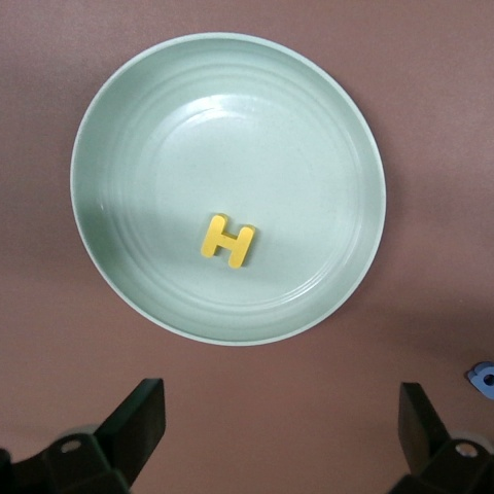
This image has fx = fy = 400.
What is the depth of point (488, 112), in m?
0.26
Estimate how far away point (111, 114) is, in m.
0.24
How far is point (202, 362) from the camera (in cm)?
31.7
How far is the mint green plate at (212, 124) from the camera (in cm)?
25.0
